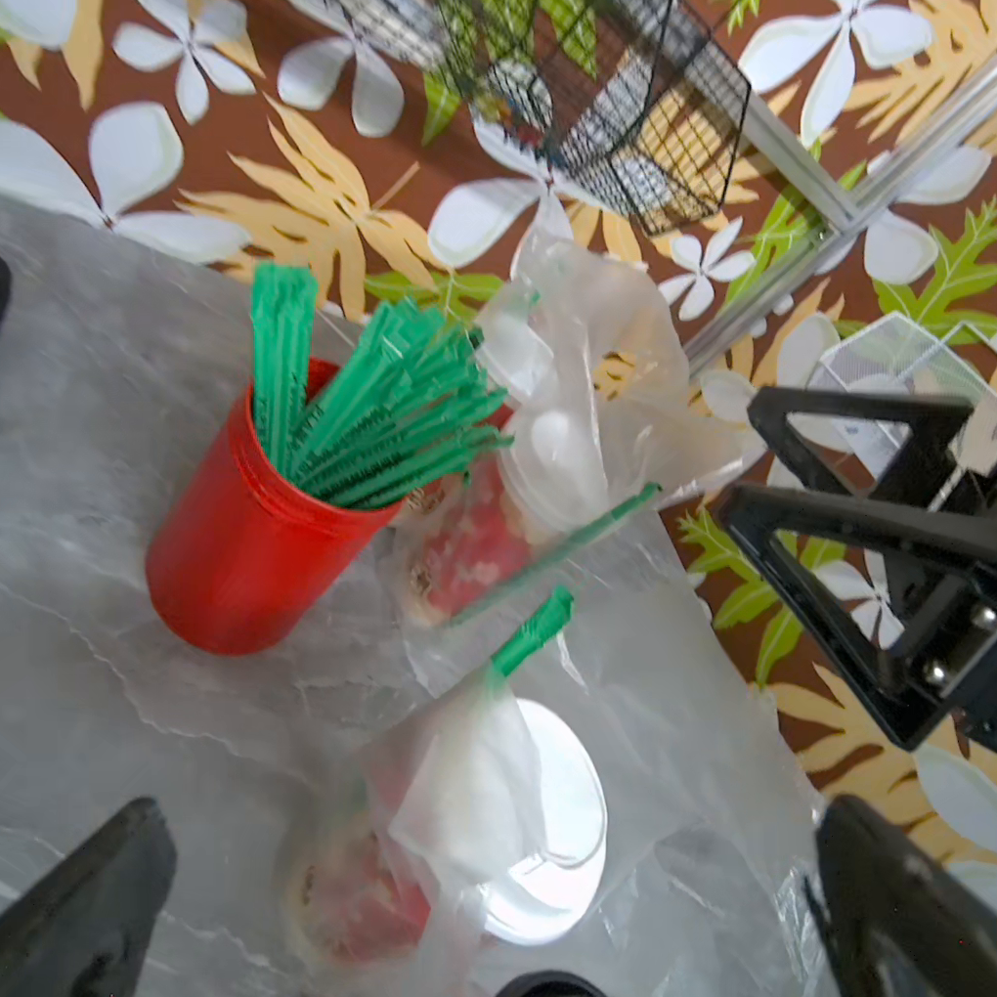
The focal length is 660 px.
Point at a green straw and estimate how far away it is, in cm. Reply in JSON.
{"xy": [543, 625], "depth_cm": 28.6}
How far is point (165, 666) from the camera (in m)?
0.388
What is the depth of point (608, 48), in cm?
58.5
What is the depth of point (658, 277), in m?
0.830
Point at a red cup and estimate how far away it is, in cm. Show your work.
Location: (251, 547)
Endpoints: (185, 489), (320, 595)
Size in the image = √((320 - 185)² + (595 - 489)²) = 172 px
Real size ≈ 9.2 cm
Depth = focal length × real size / size in the image = 660 × 9.2 / 172 = 35.3 cm
